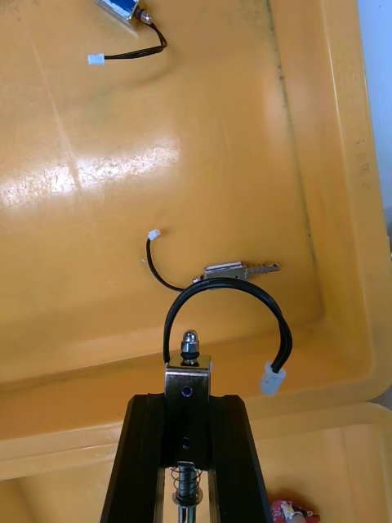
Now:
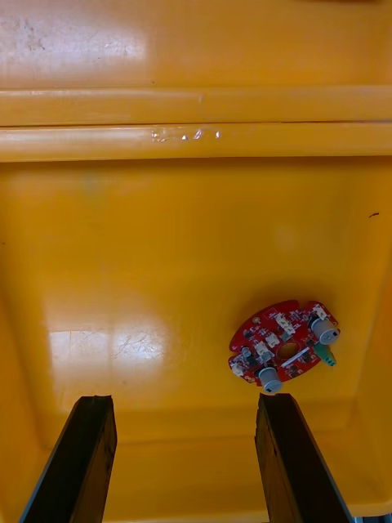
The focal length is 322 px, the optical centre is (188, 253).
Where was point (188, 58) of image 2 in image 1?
[121, 343]
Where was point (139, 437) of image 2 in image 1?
out of view
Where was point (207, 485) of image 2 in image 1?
out of view
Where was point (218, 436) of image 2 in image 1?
out of view
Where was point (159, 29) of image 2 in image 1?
[96, 330]
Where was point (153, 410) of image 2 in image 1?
out of view
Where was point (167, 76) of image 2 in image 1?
[110, 356]
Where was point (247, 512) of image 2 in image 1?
out of view
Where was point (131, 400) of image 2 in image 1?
out of view
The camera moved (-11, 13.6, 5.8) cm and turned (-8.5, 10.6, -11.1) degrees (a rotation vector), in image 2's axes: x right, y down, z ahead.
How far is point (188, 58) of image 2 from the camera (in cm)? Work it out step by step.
Match in image 1: (121, 343)
Lens distortion: small
With the camera's turn undone = (121, 343) rotated by (8.5, -10.6, 11.1) degrees = (46, 276)
Shift in y = 276 − 58 = 218 px
Pixels from centre = 276 − 253 = 23 px
Depth = (focal length × move down − pixels from centre × move ahead) ÷ shift = (322 × 13.6 − 23 × 5.8) ÷ 218 = (4379.2 − 133.4) ÷ 218 = 4245.8 ÷ 218 = 19.5 cm
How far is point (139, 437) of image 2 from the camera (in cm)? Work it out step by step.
Match in image 1: out of view, so can't triangulate
Depth ≈ 30.3 cm
